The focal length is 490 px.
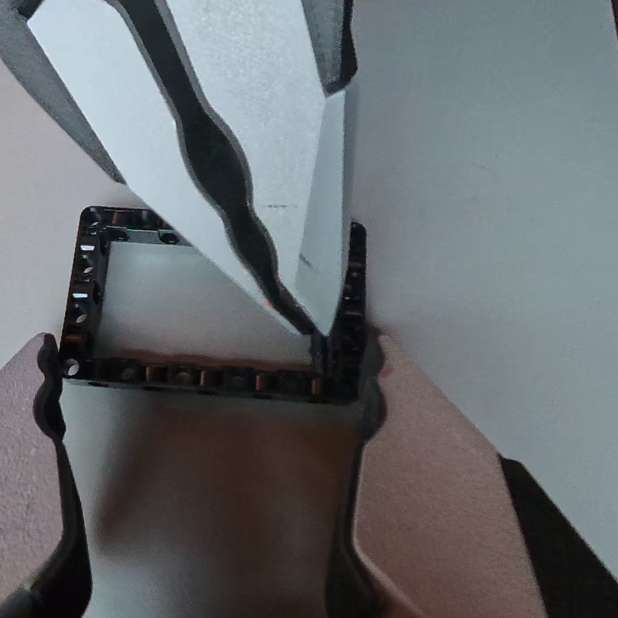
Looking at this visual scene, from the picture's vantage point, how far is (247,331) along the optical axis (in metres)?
0.153

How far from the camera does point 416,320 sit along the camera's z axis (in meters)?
0.162

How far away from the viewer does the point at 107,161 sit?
0.124 m

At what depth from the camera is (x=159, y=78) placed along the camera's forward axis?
10.9cm

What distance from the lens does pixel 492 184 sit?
183 millimetres

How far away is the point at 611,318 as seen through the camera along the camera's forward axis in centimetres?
17.0

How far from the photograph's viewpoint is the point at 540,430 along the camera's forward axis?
0.505ft
